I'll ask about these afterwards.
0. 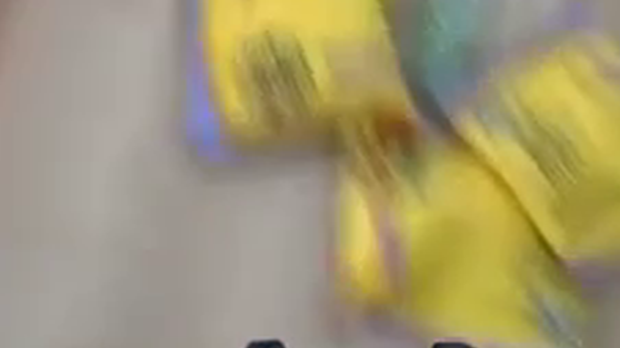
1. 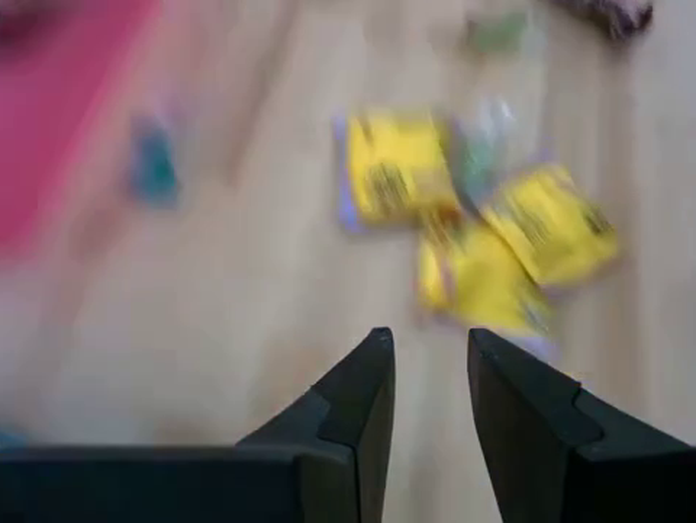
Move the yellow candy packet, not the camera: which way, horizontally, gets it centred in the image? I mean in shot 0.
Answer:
left
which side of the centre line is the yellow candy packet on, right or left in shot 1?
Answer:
right
